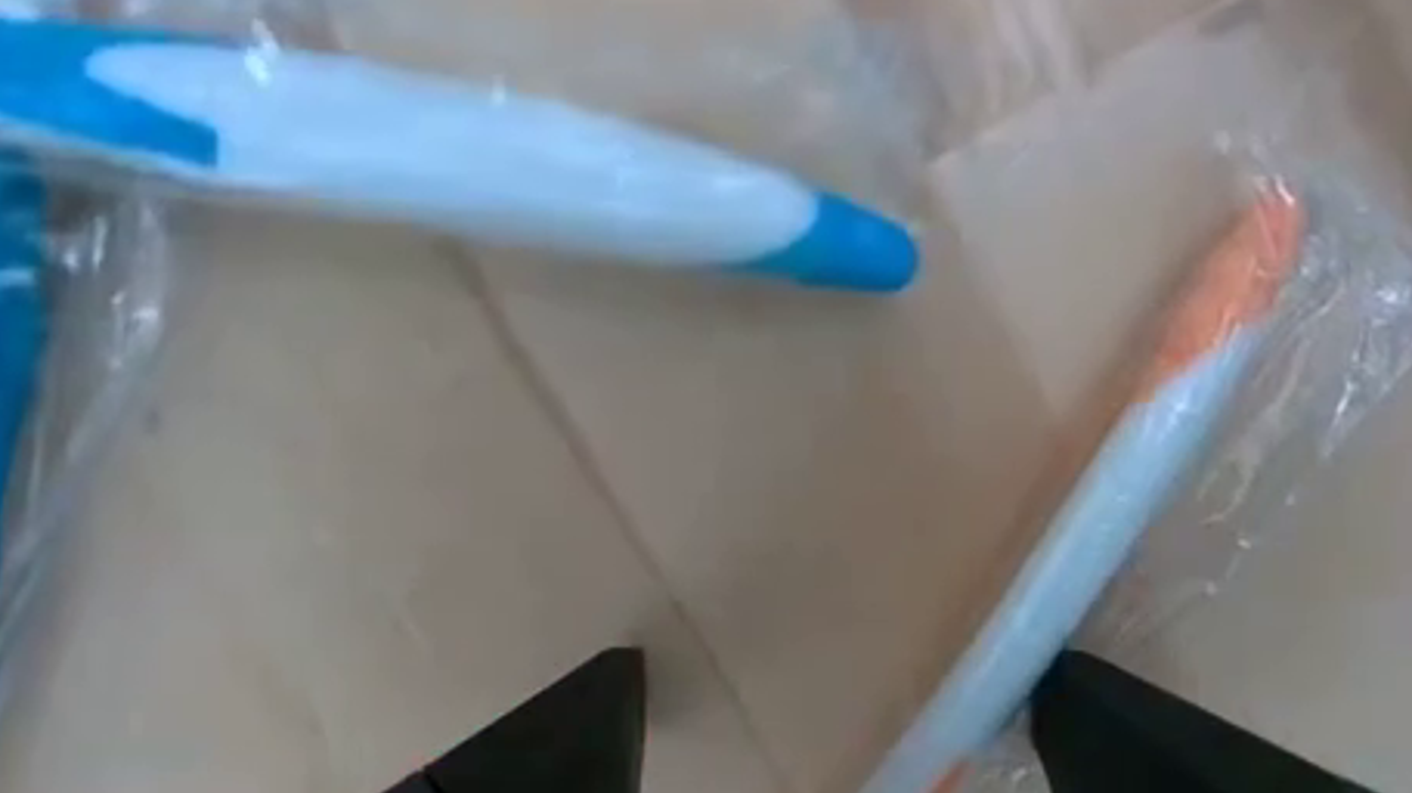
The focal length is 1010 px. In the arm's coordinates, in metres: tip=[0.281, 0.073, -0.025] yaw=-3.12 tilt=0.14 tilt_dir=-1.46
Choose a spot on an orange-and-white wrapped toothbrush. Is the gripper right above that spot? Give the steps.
Orange-and-white wrapped toothbrush: at (1079, 590)
Spot straight below the gripper: (849, 688)
Offset right in the picture: about 0.019 m
Offset up in the picture: about 0.016 m
Picture right, in the arm's axes = (cos(yaw), sin(yaw)) = (cos(-3.12), sin(-3.12)) = (-1.000, -0.022)
Picture up, in the arm's axes = (-sin(yaw), cos(yaw)) = (0.022, -1.000)
Move = offset right * picture right + offset up * picture up = 0.019 * (-1.000, -0.022) + 0.016 * (0.022, -1.000) = (-0.019, -0.016) m
Goal = tip + move = (0.281, 0.073) + (-0.019, -0.016) = (0.262, 0.057) m
Length of the move = sqrt((-0.019)^2 + (-0.016)^2) = 0.025 m
Lined up (within 0.02 m)? 0.025 >= 0.02, so no
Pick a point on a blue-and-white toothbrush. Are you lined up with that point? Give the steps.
Blue-and-white toothbrush: at (382, 128)
Spot straight below the gripper: (849, 688)
Offset right in the picture: about -0.038 m
Offset up in the picture: about 0.054 m
Picture right, in the arm's axes = (cos(yaw), sin(yaw)) = (cos(-3.12), sin(-3.12)) = (-1.000, -0.022)
Picture up, in the arm's axes = (-sin(yaw), cos(yaw)) = (0.022, -1.000)
Move = offset right * picture right + offset up * picture up = -0.038 * (-1.000, -0.022) + 0.054 * (0.022, -1.000) = (0.039, -0.053) m
Goal = tip + move = (0.281, 0.073) + (0.039, -0.053) = (0.320, 0.020) m
Length of the move = sqrt(0.039^2 + (-0.053)^2) = 0.066 m
Lined up (within 0.02 m)? 0.066 >= 0.02, so no
